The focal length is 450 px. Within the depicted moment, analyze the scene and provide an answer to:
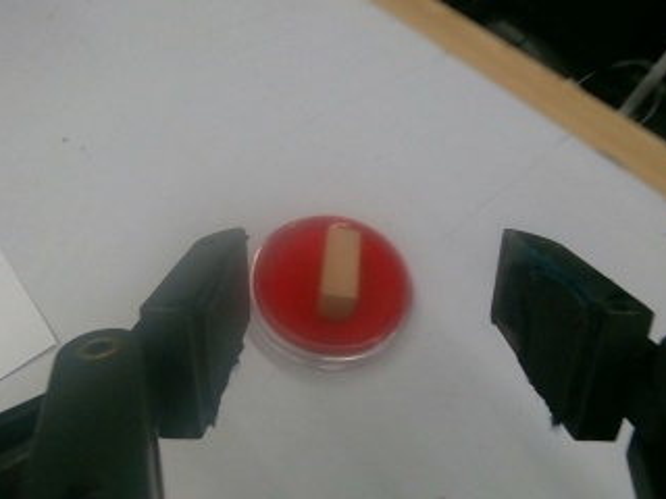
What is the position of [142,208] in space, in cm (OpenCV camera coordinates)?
(-10.2, -2.2, 24.4)

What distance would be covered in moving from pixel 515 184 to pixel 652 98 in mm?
1506

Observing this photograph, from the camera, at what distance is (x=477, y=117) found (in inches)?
13.07

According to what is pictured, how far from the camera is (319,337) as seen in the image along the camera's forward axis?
7.89 inches

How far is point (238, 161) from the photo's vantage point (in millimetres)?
273

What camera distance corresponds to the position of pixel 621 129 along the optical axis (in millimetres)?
381

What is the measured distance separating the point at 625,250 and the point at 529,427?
14.2cm

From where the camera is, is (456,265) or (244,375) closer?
(244,375)

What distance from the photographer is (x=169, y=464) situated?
17.6 centimetres

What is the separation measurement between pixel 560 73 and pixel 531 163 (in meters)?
1.641

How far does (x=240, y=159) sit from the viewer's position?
0.274m

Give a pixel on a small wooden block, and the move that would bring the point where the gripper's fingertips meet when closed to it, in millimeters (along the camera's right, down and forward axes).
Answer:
(340, 273), offset (-7, 4, 81)

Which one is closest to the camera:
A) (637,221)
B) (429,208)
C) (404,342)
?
(404,342)

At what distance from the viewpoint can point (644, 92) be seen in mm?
1404

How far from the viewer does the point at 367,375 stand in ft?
0.685

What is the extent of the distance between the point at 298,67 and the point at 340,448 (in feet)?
0.866

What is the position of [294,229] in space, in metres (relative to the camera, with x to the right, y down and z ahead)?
(-0.020, -0.010, 0.232)
